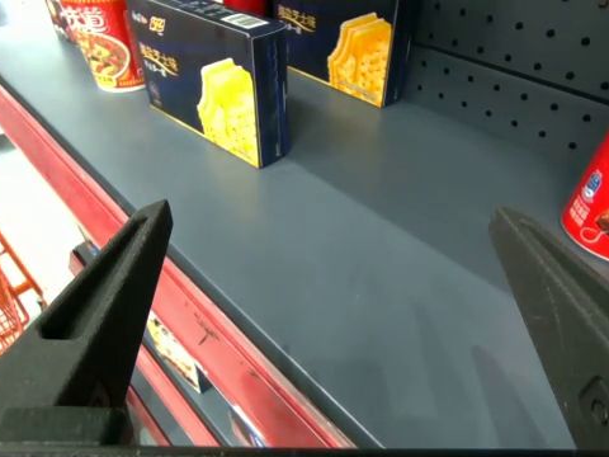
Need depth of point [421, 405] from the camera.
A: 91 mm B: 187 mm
B
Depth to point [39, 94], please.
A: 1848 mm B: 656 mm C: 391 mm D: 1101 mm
C
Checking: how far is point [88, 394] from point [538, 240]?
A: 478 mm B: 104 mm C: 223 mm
B
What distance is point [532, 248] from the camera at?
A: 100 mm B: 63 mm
A
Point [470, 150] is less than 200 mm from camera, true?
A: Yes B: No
B
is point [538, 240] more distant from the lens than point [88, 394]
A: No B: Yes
B
